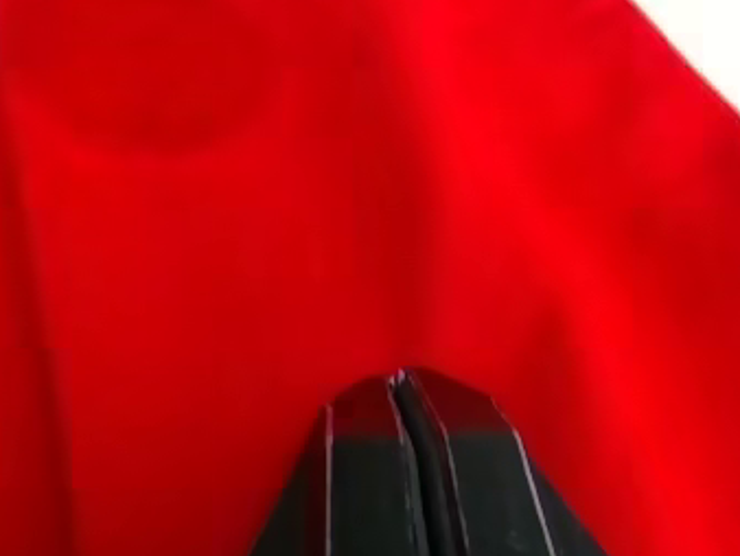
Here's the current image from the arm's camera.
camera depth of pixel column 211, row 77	117 mm.
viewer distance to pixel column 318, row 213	108 mm.
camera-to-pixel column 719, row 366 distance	102 mm.
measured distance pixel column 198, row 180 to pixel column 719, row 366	67 mm.
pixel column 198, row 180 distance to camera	108 mm.
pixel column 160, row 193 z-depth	105 mm.
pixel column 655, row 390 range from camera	99 mm.
